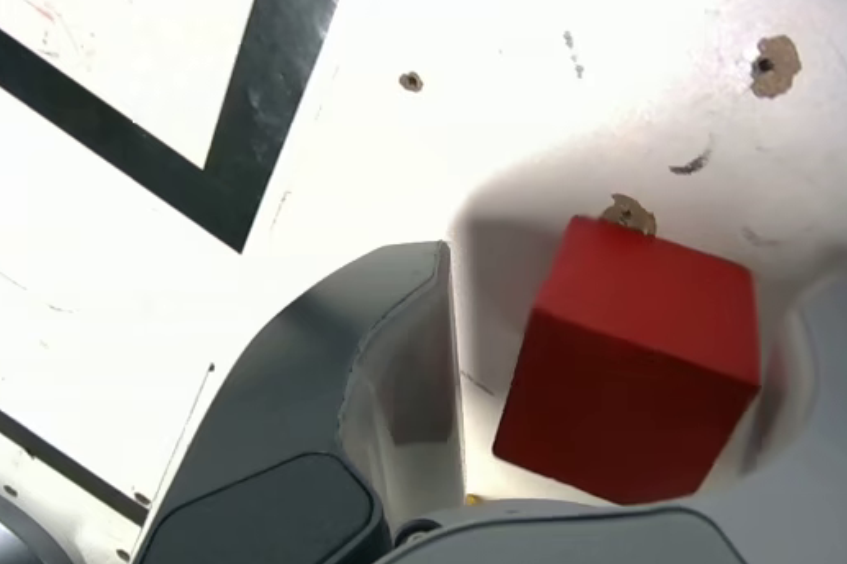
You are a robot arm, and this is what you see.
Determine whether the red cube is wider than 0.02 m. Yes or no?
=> Yes
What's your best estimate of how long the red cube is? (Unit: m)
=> 0.054 m
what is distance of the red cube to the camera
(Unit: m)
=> 0.107 m
